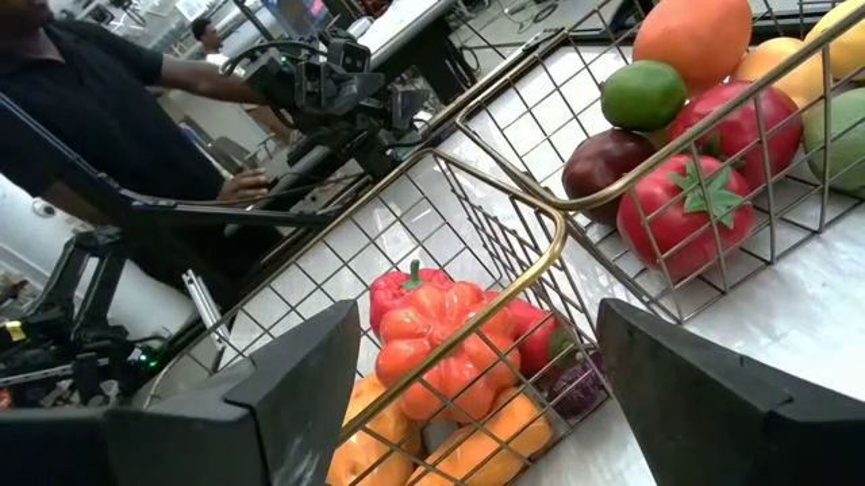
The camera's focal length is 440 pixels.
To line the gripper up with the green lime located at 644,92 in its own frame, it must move 5.0 centimetres up.
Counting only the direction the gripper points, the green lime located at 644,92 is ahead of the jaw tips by 21.2 centimetres.
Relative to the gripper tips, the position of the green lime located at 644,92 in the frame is higher.
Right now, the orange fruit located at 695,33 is 28.7 centimetres from the gripper tips.
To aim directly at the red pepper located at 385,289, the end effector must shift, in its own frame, down.
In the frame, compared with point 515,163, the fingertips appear lower.
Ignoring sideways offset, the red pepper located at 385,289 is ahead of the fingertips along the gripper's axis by 19.9 centimetres.
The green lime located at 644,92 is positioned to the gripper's right.
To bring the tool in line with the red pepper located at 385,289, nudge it left.
